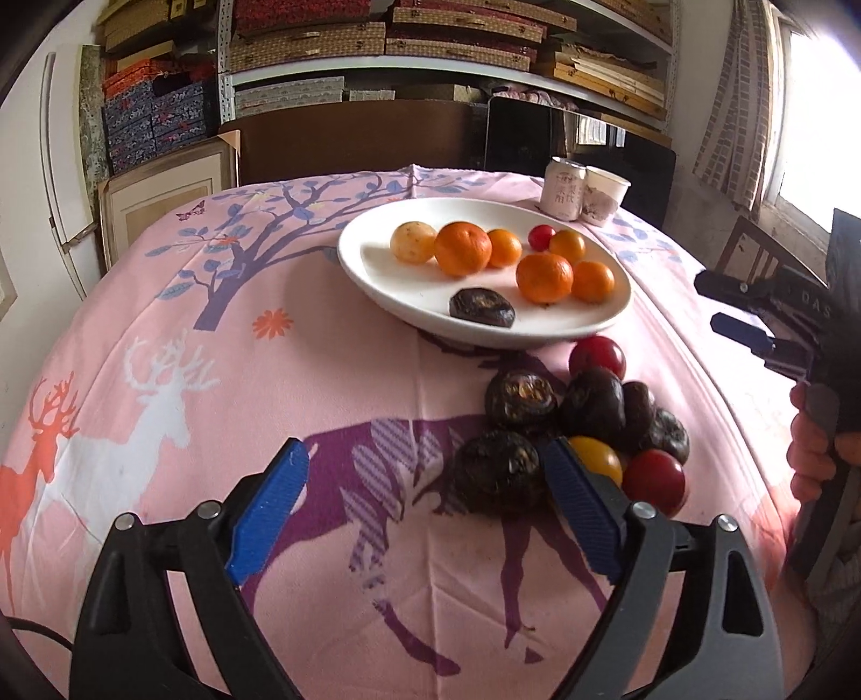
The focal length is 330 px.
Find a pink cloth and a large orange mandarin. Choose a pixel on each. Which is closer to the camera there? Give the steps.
Pink cloth: at (228, 336), depth: about 21.2 cm
Large orange mandarin: at (461, 249), depth: about 25.3 cm
Comparison: 21.2 < 25.3
Closer to the camera: pink cloth
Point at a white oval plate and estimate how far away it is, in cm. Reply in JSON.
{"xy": [414, 292], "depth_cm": 25.1}
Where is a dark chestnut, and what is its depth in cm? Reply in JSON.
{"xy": [498, 475], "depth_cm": 13.0}
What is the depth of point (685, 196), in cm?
108.2
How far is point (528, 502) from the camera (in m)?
0.130
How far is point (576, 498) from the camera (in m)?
0.084
